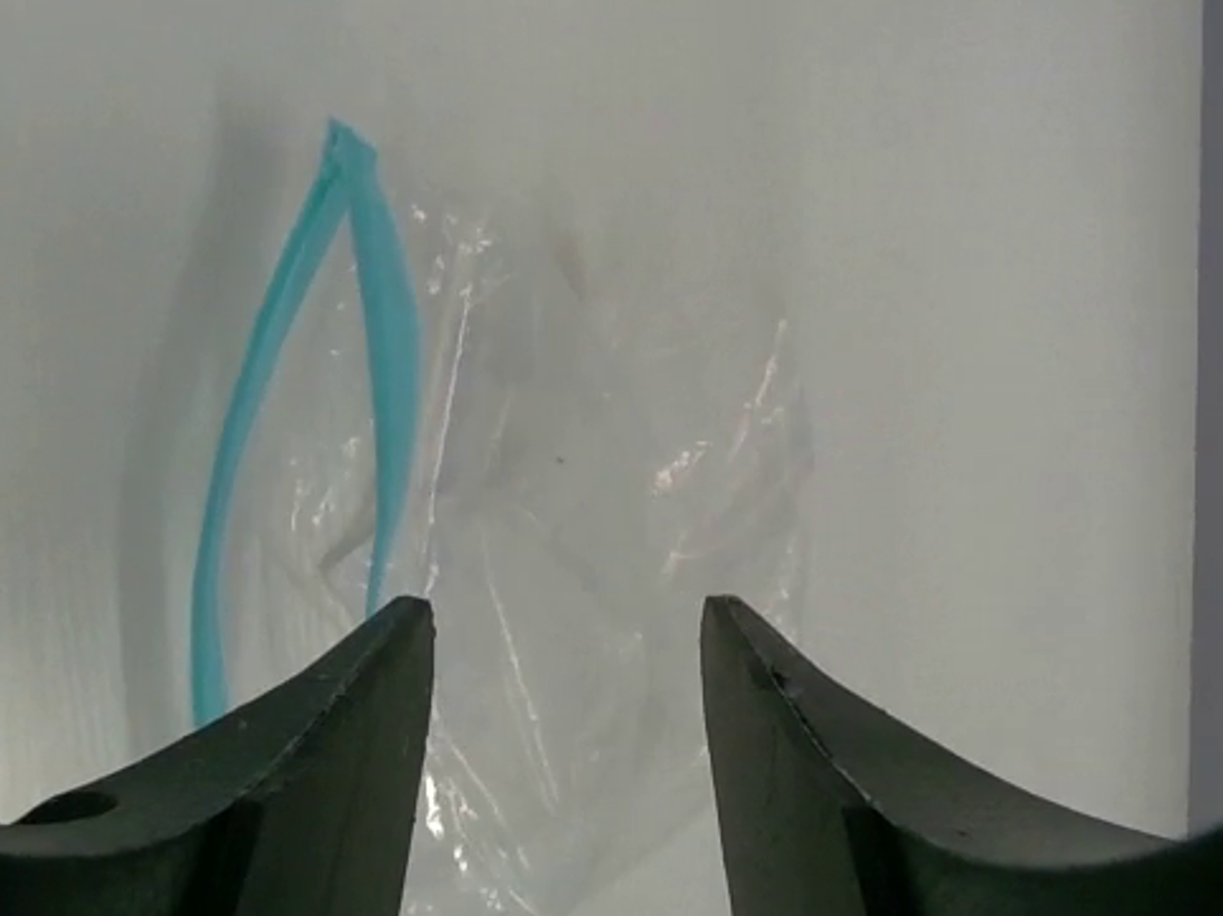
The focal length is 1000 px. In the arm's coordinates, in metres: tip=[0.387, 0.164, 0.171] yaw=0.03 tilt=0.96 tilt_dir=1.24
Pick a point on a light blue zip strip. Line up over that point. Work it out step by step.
Light blue zip strip: at (348, 186)
Where the gripper would land: (333, 553)
Error right in the image ≈ -0.010 m
Error up in the image ≈ 0.087 m
Image right, in the arm's axes = (cos(yaw), sin(yaw)) = (cos(0.03), sin(0.03)) = (1.000, 0.030)
Image up, in the arm's axes = (-sin(yaw), cos(yaw)) = (-0.030, 1.000)
Move = error right * image right + error up * image up = -0.010 * (1.000, 0.030) + 0.087 * (-0.030, 1.000) = (-0.013, 0.087) m
Goal = tip + move = (0.387, 0.164) + (-0.013, 0.087) = (0.374, 0.251) m
Length of the move = sqrt((-0.013)^2 + 0.087^2) = 0.088 m
Already lined up (within 0.02 m)? 0.088 >= 0.02, so no
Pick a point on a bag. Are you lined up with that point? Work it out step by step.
Bag: at (569, 458)
Where the gripper would land: (333, 553)
Error right in the image ≈ 0.074 m
Error up in the image ≈ 0.029 m
Image right, in the arm's axes = (cos(yaw), sin(yaw)) = (cos(0.03), sin(0.03)) = (1.000, 0.030)
Image up, in the arm's axes = (-sin(yaw), cos(yaw)) = (-0.030, 1.000)
Move = error right * image right + error up * image up = 0.074 * (1.000, 0.030) + 0.029 * (-0.030, 1.000) = (0.073, 0.031) m
Goal = tip + move = (0.387, 0.164) + (0.073, 0.031) = (0.460, 0.195) m
Length of the move = sqrt(0.073^2 + 0.031^2) = 0.079 m
Lined up (within 0.02 m)? 0.079 >= 0.02, so no
